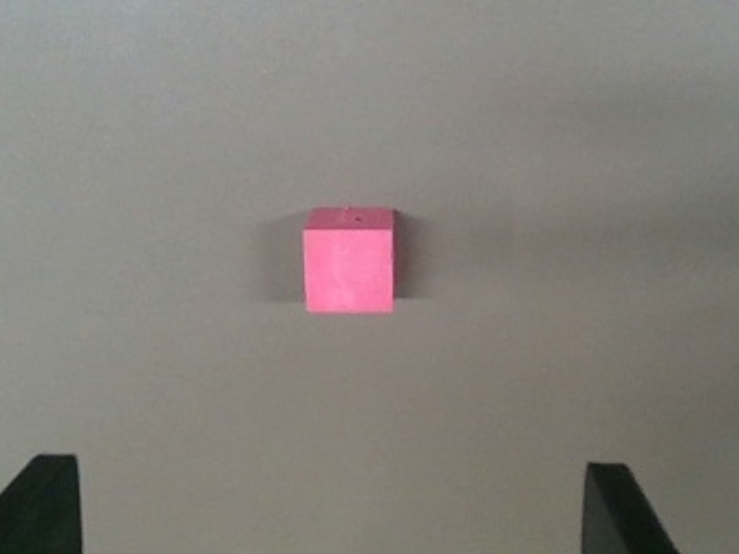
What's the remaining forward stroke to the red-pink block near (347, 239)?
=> About 408 mm
